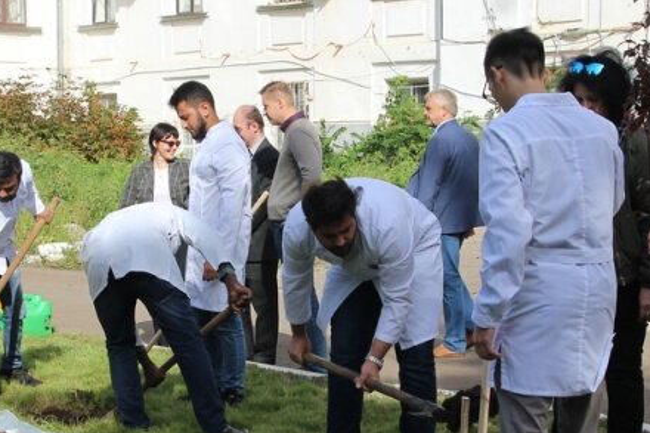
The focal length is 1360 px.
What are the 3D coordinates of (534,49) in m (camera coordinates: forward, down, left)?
(4.69, -0.56, -0.71)

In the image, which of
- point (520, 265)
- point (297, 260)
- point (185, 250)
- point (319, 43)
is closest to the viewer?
point (520, 265)

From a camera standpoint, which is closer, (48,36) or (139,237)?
(139,237)

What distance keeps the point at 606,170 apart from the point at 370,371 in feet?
5.22

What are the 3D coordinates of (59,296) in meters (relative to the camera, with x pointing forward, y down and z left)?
(13.37, 0.79, 2.63)

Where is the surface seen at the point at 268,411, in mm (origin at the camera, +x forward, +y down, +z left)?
(7749, 1117, 326)

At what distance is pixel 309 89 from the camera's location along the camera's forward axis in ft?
80.4

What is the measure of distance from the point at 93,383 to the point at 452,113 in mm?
3015

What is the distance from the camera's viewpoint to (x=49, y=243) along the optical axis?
55.6 ft

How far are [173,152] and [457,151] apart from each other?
1.93 metres

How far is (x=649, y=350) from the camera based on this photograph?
30.9 feet

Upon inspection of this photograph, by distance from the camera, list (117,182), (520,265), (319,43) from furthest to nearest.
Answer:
(319,43) > (117,182) > (520,265)

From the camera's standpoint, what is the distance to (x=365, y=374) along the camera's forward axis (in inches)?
226

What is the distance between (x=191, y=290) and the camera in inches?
316

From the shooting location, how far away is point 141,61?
1090 inches

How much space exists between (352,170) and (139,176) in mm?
10859

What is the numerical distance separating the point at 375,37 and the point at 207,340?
1591cm

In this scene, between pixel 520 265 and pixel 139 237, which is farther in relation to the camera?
pixel 139 237

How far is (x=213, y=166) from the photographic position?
8.29m

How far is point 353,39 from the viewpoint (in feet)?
78.1

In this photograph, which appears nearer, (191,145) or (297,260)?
(297,260)

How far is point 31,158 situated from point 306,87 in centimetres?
512

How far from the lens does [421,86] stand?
22936 mm
